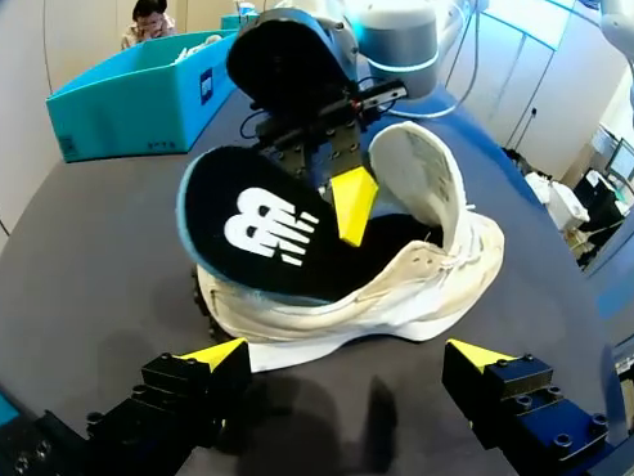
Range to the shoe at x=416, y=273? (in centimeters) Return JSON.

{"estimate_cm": 15.4}

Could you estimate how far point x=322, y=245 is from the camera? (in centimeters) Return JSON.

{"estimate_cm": 14.5}

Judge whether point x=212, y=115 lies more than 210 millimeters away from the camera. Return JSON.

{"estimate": true}

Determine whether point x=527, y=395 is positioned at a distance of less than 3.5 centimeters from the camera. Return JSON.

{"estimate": false}

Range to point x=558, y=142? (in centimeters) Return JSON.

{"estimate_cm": 171.9}

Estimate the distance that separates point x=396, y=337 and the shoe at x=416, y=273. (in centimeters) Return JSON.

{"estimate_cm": 9.5}

